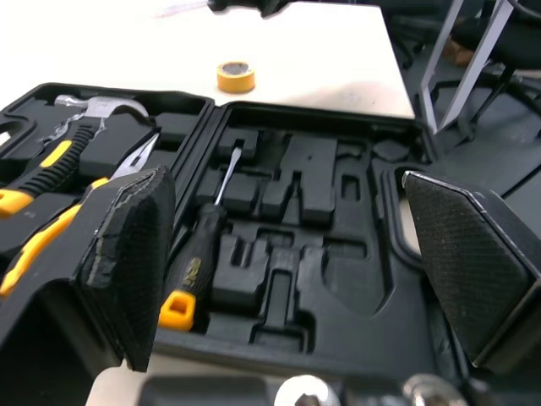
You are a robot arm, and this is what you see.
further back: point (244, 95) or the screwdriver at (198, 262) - point (244, 95)
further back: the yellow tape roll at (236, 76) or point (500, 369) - the yellow tape roll at (236, 76)
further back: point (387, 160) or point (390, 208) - point (387, 160)
